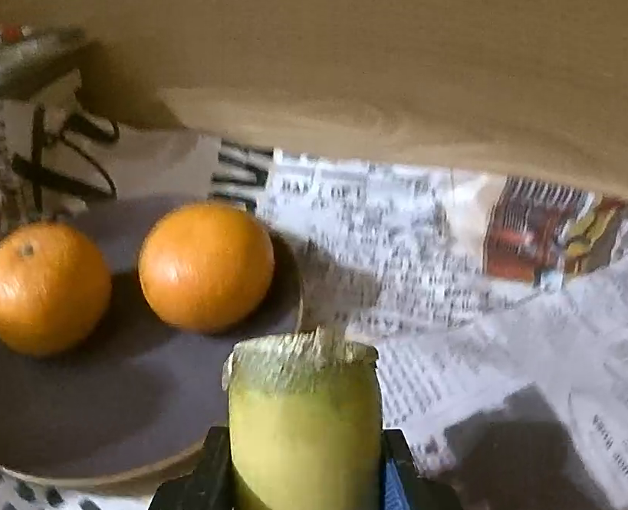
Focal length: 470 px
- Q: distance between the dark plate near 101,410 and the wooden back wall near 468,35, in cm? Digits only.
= 29.1
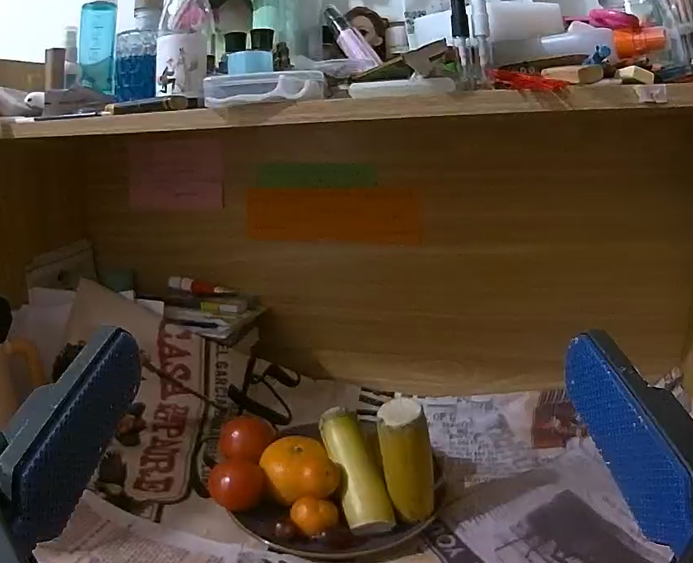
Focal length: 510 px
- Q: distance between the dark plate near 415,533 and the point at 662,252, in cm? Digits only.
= 38.0
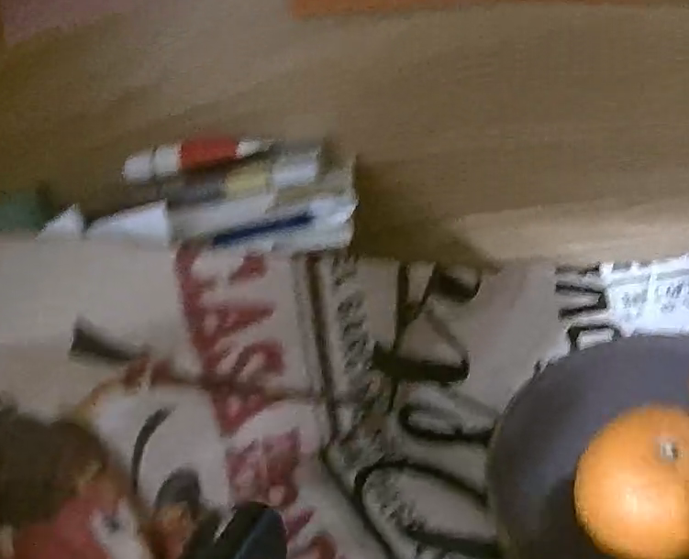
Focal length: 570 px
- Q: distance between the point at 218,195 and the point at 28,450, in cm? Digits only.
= 14.9
